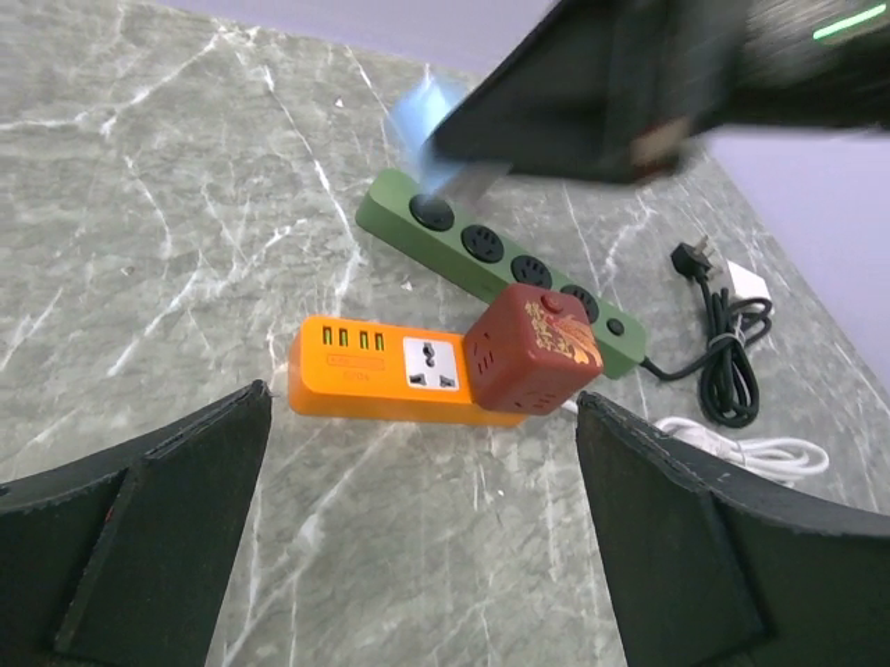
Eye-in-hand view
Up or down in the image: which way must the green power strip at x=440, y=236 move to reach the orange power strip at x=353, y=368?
Down
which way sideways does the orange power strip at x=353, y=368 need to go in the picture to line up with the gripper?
Right
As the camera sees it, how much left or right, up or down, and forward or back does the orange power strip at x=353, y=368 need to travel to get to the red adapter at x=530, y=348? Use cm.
9.6 cm to the right / 1.2 cm up / 1.7 cm back
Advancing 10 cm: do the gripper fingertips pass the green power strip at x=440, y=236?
No
